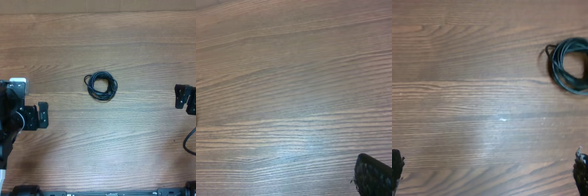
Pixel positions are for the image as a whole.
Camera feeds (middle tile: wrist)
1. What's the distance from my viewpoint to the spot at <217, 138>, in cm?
34.0 cm
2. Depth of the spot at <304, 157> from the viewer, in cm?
31.9 cm
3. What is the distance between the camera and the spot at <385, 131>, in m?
0.331 m
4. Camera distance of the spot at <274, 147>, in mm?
328 mm
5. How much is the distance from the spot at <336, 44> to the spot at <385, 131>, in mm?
204 mm
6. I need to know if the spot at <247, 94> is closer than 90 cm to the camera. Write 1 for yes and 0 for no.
1
